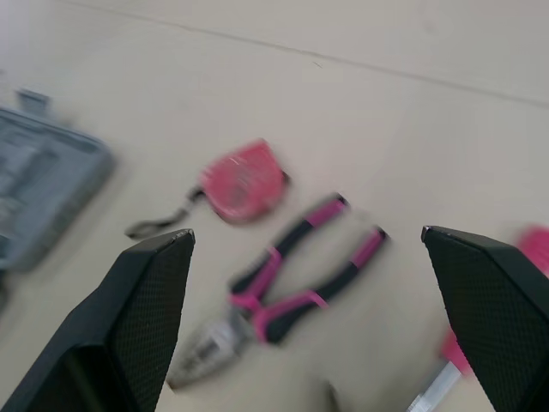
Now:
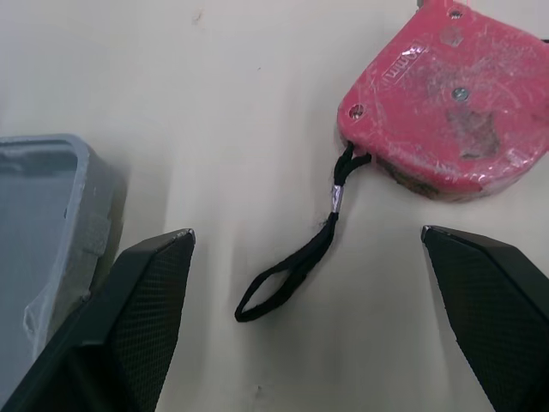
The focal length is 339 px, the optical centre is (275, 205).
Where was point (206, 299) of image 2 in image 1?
[121, 227]
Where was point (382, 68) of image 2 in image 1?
[224, 161]
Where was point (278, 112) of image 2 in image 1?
[194, 162]
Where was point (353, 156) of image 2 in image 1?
[204, 192]
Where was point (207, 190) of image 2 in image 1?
[146, 184]
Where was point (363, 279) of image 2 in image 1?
hidden
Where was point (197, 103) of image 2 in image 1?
[164, 144]
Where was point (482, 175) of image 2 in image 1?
[233, 215]
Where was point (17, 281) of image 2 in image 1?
[50, 190]
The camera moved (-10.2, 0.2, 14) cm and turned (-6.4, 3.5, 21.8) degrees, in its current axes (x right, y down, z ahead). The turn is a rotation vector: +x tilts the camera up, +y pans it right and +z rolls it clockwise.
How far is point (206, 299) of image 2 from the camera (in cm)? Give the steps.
In image 1: (121, 227)
Lens distortion: small
Without the rotation = (121, 227) rotated by (6.4, -3.5, -21.8) degrees = (110, 251)
Shift in x = 110 − 206 = -96 px
Pixels from centre = 110 − 275 = -165 px
Depth = (focal length × move right − pixels from centre × move ahead) ÷ shift = (339 × (-10.2) − (-165) × 14) ÷ (-96) = (-3457.8 − (-2310)) ÷ (-96) = -1147.8 ÷ (-96) = 12.0 cm
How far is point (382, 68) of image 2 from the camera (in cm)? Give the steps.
In image 1: (224, 161)
Lens distortion: small
Without the rotation = (224, 161) rotated by (6.4, -3.5, -21.8) degrees = (182, 149)
Shift in x = 182 − 382 = -200 px
Pixels from centre = 182 − 275 = -93 px
Depth = (focal length × move right − pixels from centre × move ahead) ÷ shift = (339 × (-10.2) − (-93) × 14) ÷ (-200) = (-3457.8 − (-1302)) ÷ (-200) = -2155.8 ÷ (-200) = 10.8 cm
